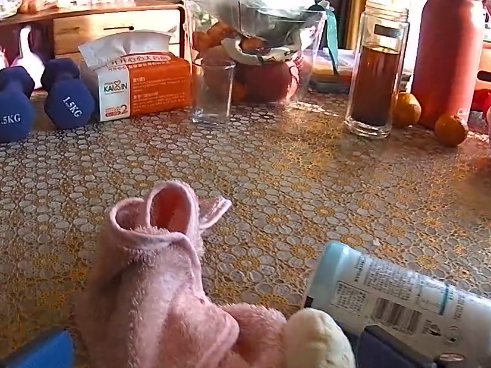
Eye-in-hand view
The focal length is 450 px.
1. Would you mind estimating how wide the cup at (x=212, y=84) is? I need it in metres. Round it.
0.05 m
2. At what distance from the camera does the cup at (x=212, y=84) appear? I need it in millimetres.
Roughly 537 mm from the viewpoint.
